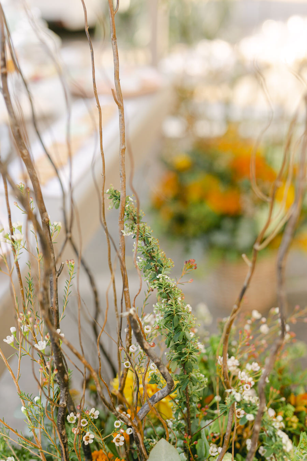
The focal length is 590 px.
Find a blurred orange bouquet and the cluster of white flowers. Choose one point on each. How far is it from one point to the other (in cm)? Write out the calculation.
Blurred orange bouquet: pixel (215, 194), depth ≈ 186.8 cm
Cluster of white flowers: pixel (117, 426), depth ≈ 67.3 cm
Difference across the image ≈ 41.1 cm
Depth difference = 186.8 - 67.3 = 119.5 cm
Total distance = √(difference across the image² + depth difference²) = √(41.1² + 119.5²) = 126.4 cm
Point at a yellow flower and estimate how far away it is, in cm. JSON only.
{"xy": [150, 392], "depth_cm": 76.9}
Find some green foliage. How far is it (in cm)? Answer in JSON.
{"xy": [168, 306], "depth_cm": 65.9}
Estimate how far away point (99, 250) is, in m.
2.151
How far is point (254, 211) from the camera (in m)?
1.865
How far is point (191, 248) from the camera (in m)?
1.917
